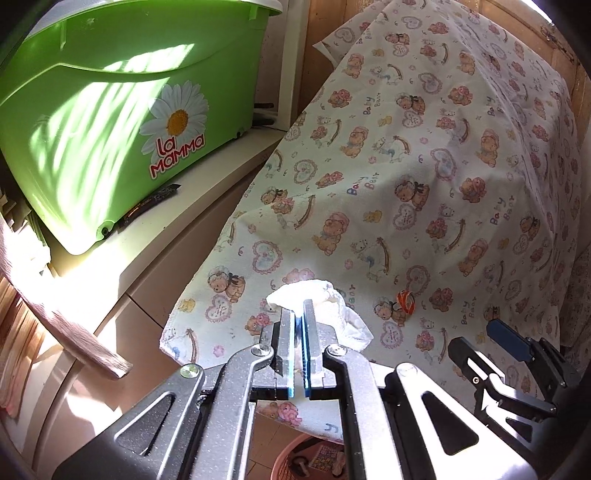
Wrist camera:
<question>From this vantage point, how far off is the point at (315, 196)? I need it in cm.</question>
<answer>22.1 centimetres</answer>
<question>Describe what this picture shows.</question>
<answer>A black gripper reaches toward a crumpled white item on a patterned cloth, beside a pale cabinet with a green plastic container on top.</answer>
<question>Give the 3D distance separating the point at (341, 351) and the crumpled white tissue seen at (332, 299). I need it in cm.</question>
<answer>5.5 centimetres</answer>
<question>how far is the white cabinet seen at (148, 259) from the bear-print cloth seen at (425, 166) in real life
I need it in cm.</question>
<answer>31.0 centimetres</answer>
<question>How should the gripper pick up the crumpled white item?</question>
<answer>Pinch it gently and lift slowly.</answer>
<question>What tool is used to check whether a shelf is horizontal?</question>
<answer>A spirit level.</answer>
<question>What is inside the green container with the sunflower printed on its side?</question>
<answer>The flower printed on the green container is a white daisy, not a sunflower, and its contents can't be made out.</answer>
